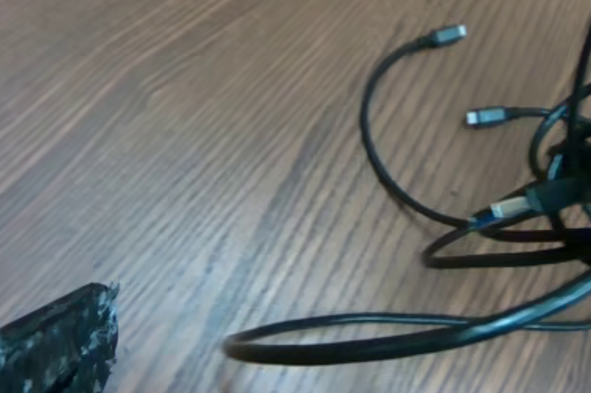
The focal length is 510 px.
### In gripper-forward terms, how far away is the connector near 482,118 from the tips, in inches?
8.9 inches

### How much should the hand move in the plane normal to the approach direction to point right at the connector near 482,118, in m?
0.074 metres to the right, 0.060 metres down

